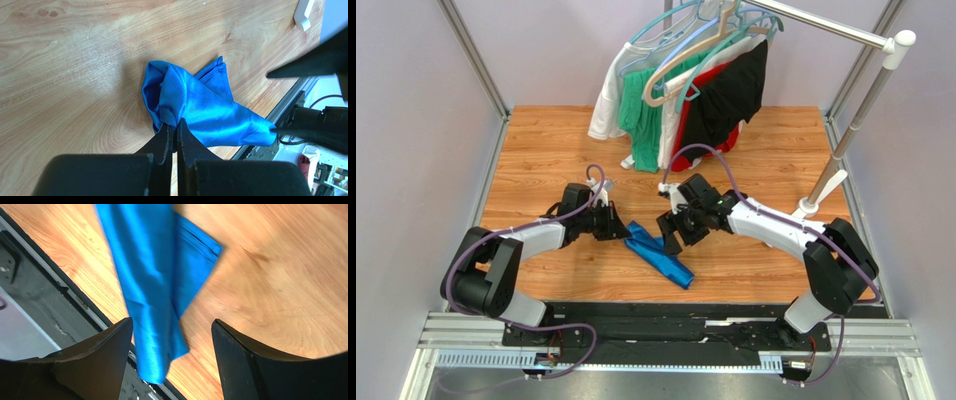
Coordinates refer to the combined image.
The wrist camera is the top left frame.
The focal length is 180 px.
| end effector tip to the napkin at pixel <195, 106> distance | 3.0 centimetres. |
